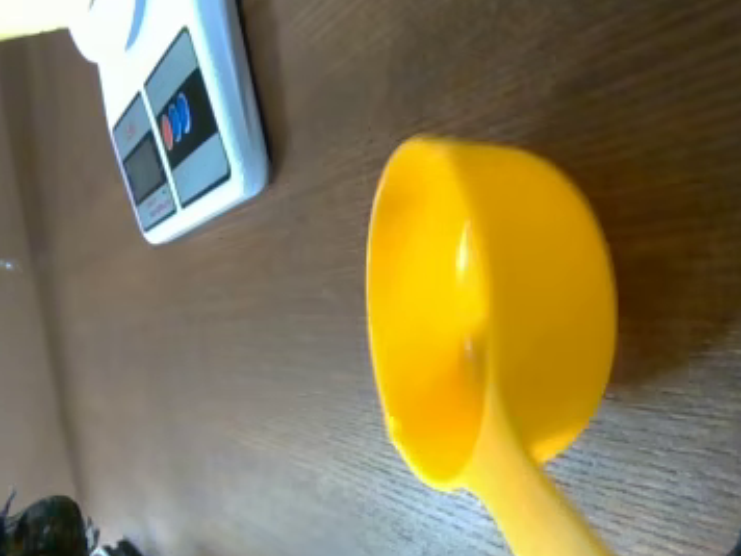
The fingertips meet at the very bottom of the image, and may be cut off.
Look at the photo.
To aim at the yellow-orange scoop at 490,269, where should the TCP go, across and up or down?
1.1 centimeters to the right, 3.3 centimeters up.
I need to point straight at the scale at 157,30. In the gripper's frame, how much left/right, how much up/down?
10.3 centimeters to the left, 5.5 centimeters up.
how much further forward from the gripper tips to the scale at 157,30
20.8 centimeters.
